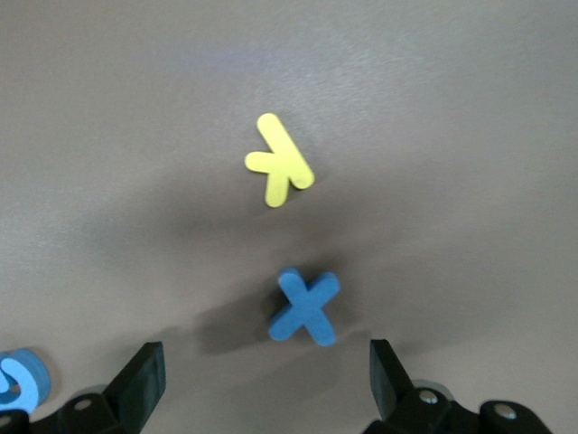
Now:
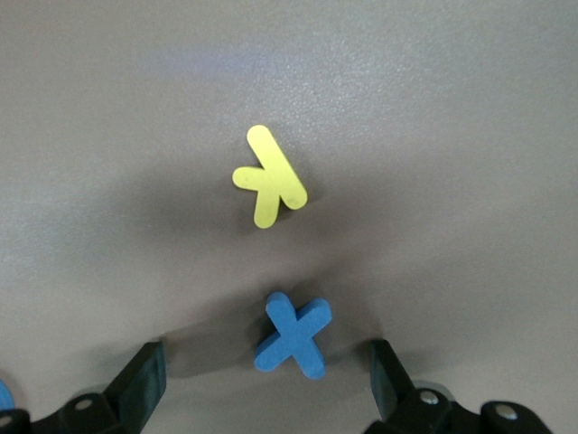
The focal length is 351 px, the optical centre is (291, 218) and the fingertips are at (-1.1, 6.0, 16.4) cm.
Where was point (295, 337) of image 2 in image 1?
[306, 307]
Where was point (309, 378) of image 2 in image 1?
[320, 345]
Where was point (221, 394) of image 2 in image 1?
[238, 366]
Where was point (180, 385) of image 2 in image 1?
[197, 364]
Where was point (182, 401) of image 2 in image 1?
[199, 381]
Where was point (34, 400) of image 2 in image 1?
[69, 385]
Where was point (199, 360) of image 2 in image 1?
[215, 336]
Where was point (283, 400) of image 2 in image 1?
[296, 367]
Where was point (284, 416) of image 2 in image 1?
[297, 383]
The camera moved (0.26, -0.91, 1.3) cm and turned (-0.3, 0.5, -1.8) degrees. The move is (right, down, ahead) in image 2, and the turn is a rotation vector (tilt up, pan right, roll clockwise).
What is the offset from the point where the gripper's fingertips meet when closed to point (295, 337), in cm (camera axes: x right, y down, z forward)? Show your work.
In image 1: (306, 307)
Lens distortion: small
Corrected for the turn = (306, 307) rotated by (0.3, -0.5, 1.8) degrees = (300, 305)
Disparity in y = 305 - 337 = -32 px
Pixels from centre = 305 - 218 = 87 px
Depth = (focal length * move down - pixels from centre * move ahead) / disparity = (351 * (-0.91) - 87 * 1.3) / (-32) = (-319.41 - 113.1) / (-32) = -432.51 / (-32) = 13.5 cm
Right of the camera = (x - centre x) * depth / focal length = (295 - 291) * 13.5 / 351 = 0.2 cm
Down from the camera = (y - centre y) * depth / focal length = (337 - 218) * 13.5 / 351 = 4.6 cm
From the fingertips = (right, down, depth) - fingertips = (0.2, 4.6, 13.5) - (-1.1, 6.0, 16.4) = (1.3, -1.4, -2.9) cm
Would the fingertips close on that exact spot? maybe
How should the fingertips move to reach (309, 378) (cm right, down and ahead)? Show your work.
In image 1: (320, 345)
Lens distortion: small
Corrected for the turn = (320, 345) rotated by (0.3, -0.5, 1.8) degrees = (313, 344)
Disparity in y = 344 - 378 = -34 px
Pixels from centre = 344 - 218 = 126 px
Depth = (focal length * move down - pixels from centre * move ahead) / disparity = (351 * (-0.91) - 126 * 1.3) / (-34) = (-319.41 - 163.8) / (-34) = -483.21 / (-34) = 14.2 cm
Right of the camera = (x - centre x) * depth / focal length = (309 - 291) * 14.2 / 351 = 0.7 cm
Down from the camera = (y - centre y) * depth / focal length = (378 - 218) * 14.2 / 351 = 6.5 cm
From the fingertips = (right, down, depth) - fingertips = (0.7, 6.5, 14.2) - (-1.1, 6.0, 16.4) = (1.8, 0.5, -2.2) cm
Would the fingertips close on that exact spot? yes
